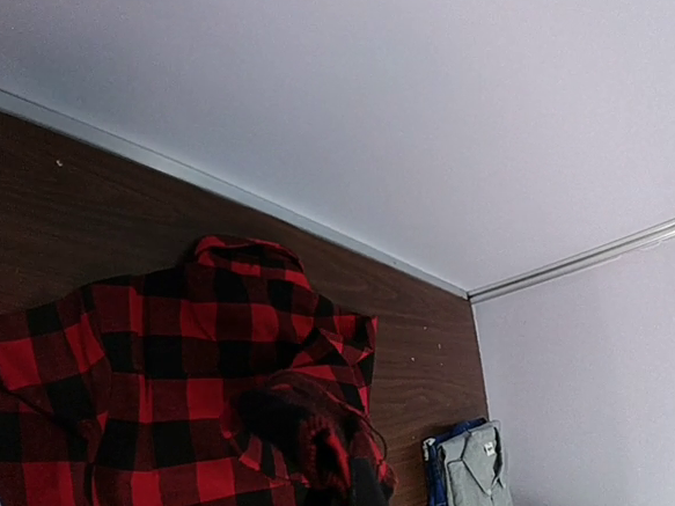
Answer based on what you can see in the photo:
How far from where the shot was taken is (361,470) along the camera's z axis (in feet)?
0.262

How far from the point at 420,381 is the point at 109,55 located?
0.641 m

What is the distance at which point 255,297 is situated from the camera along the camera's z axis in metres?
0.402

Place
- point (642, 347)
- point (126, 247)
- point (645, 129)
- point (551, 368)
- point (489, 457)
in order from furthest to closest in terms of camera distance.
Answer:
1. point (551, 368)
2. point (642, 347)
3. point (489, 457)
4. point (645, 129)
5. point (126, 247)

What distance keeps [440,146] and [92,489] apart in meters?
0.501

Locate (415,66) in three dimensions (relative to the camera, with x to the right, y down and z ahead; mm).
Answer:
(74, -179, 341)

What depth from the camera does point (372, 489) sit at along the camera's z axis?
7.2cm

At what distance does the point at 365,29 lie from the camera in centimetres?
30.0

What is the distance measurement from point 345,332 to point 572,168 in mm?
413

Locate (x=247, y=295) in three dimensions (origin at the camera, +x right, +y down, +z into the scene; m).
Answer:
(-0.093, 0.044, 0.393)

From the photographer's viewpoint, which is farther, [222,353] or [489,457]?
[489,457]

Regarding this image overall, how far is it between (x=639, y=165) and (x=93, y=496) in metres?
0.800

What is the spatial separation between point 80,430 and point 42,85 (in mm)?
317

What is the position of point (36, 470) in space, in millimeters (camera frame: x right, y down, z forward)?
(-210, 147, 184)

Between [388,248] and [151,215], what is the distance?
0.436 meters

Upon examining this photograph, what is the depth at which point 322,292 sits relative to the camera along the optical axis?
526mm

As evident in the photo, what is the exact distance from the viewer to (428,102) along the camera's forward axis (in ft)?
1.263

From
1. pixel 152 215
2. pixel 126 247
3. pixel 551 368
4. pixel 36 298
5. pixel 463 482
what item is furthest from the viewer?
pixel 551 368

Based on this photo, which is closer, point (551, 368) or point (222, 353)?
point (222, 353)

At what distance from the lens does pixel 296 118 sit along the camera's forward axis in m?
0.392

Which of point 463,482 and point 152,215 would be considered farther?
point 463,482

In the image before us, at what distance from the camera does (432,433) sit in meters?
0.614

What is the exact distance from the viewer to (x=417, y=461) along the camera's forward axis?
0.555m
